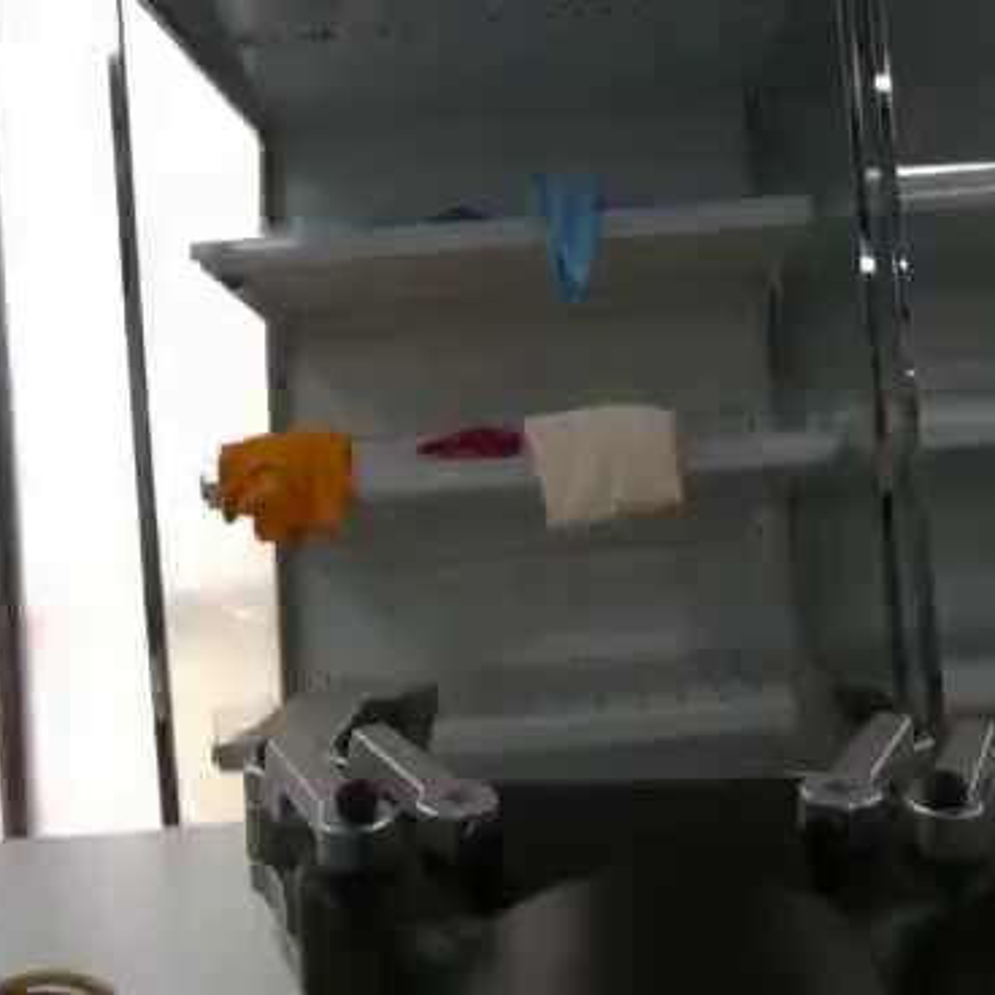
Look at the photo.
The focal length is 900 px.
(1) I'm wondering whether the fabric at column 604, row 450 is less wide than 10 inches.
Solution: Yes.
